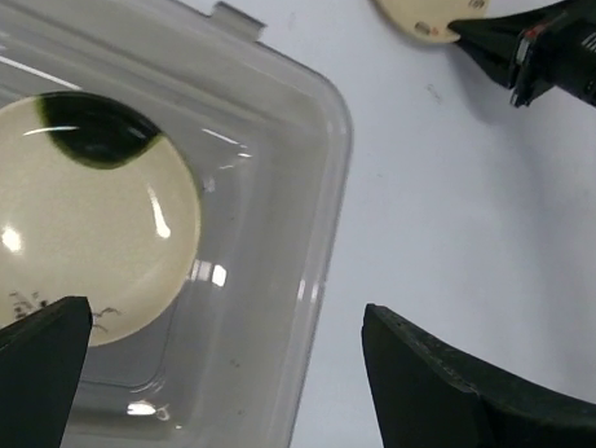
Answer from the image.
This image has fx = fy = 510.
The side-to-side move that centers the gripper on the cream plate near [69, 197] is 10 cm left.
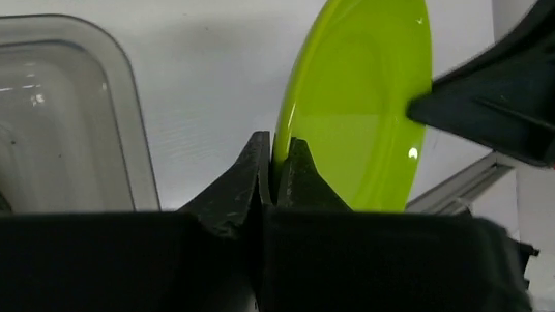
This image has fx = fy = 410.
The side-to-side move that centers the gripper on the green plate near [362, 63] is 4 cm right.
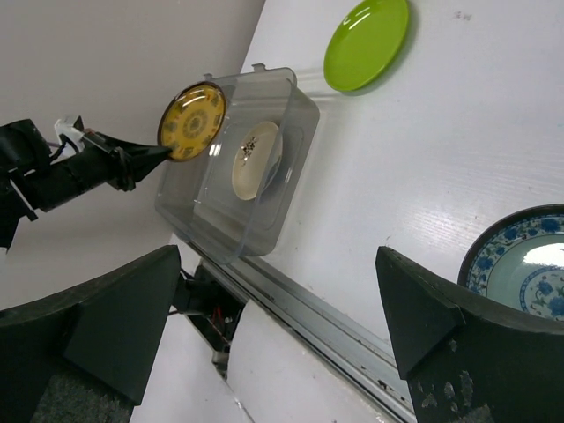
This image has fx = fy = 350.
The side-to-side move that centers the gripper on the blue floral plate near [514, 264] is 20 cm right.
